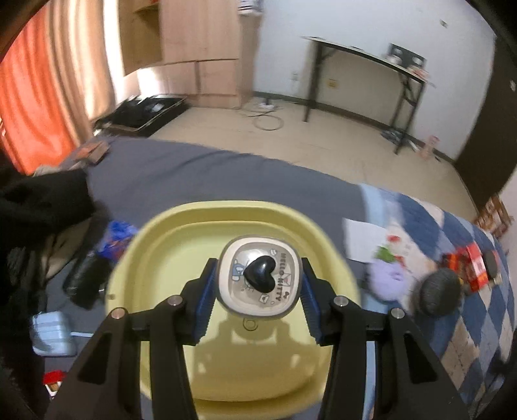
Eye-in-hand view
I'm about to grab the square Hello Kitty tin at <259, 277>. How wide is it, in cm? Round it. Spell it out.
Four centimetres

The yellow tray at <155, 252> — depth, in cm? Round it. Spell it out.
Twenty-two centimetres

